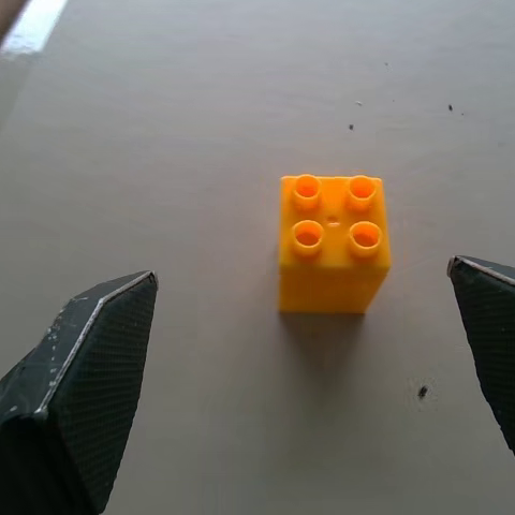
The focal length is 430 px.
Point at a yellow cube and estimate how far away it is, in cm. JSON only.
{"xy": [333, 245], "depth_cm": 12.5}
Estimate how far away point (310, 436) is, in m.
0.135
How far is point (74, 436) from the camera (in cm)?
6.0
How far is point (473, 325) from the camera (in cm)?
9.1
